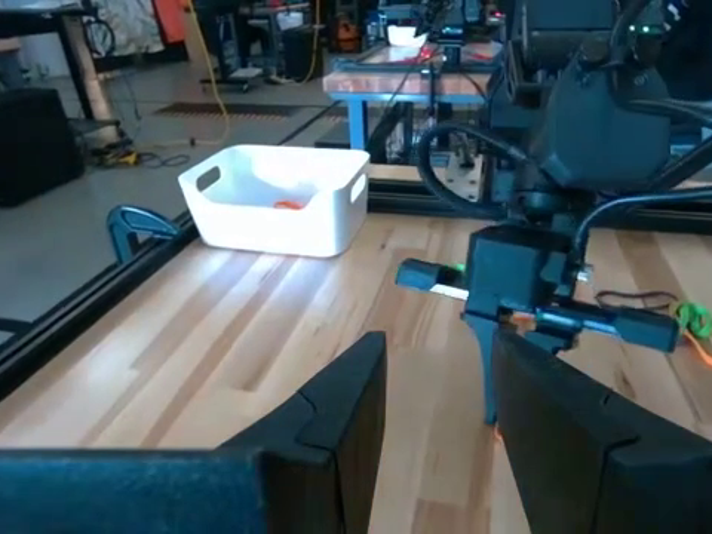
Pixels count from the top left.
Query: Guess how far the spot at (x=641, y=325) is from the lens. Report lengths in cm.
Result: It's roughly 25.5 cm from the lens.
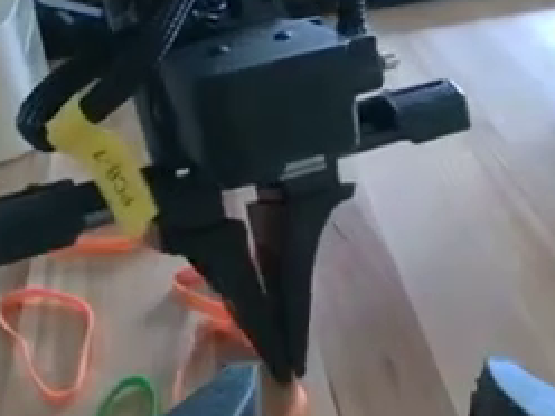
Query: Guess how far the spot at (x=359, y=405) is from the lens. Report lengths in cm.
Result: It's roughly 27.2 cm from the lens.
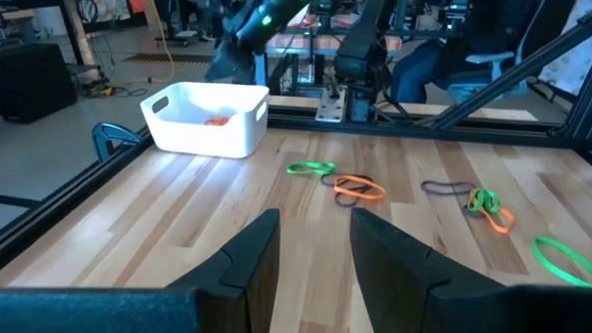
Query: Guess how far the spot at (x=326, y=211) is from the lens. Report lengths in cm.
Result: It's roughly 41.4 cm from the lens.
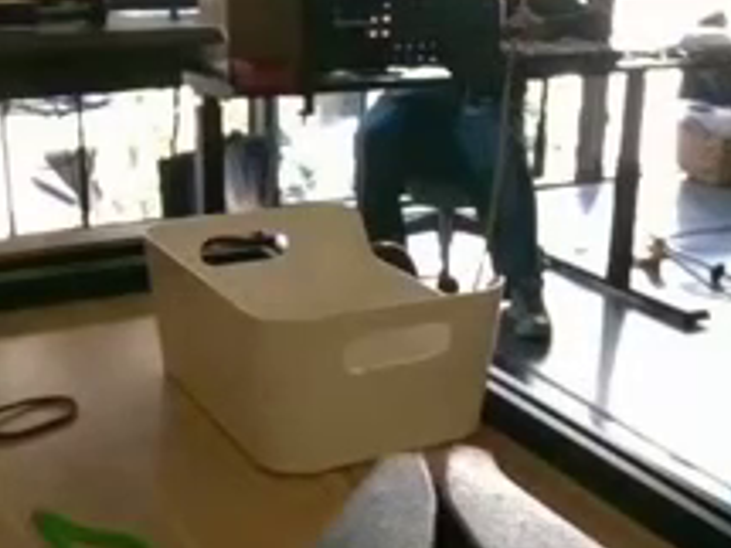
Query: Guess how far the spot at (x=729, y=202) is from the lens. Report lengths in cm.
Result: It's roughly 456.0 cm from the lens.
